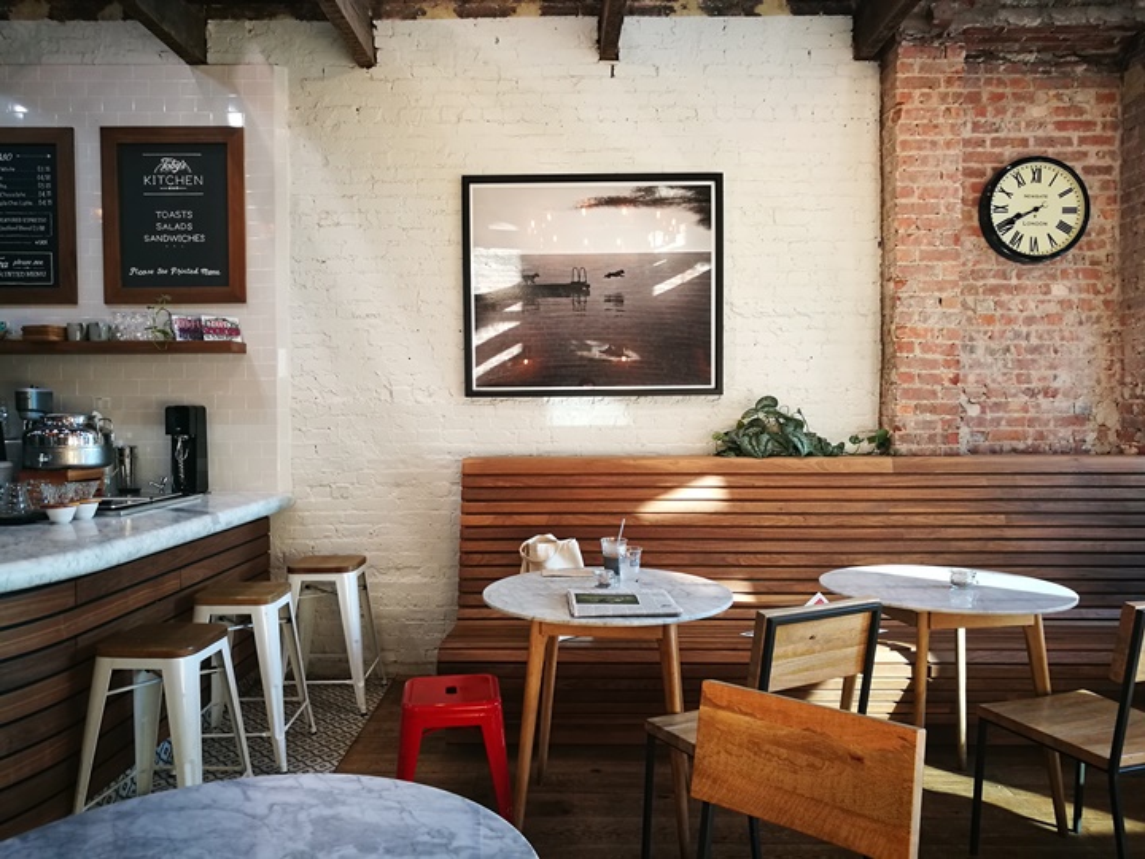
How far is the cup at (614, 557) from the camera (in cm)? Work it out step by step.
Endpoints: (620, 538), (617, 582)
Real size ≈ 15.4 cm
Size in the image = sqrt((620 - 617)^2 + (582 - 538)^2) = 44 px
Focal length ≈ 890 px
Depth = focal length * real size / size in the image = 890 * 15.4 / 44 = 311.5 cm
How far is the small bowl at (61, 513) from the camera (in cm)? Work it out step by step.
Endpoints: (44, 511), (77, 508)
Real size ≈ 12.4 cm
Size in the image = sqrt((77 - 44)^2 + (511 - 508)^2) = 33 px
Depth = focal length * real size / size in the image = 890 * 12.4 / 33 = 334.4 cm
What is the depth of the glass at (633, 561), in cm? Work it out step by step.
Endpoints: (633, 545), (629, 581)
Real size ≈ 12.4 cm
Size in the image = sqrt((633 - 629)^2 + (581 - 545)^2) = 36 px
Depth = focal length * real size / size in the image = 890 * 12.4 / 36 = 306.6 cm
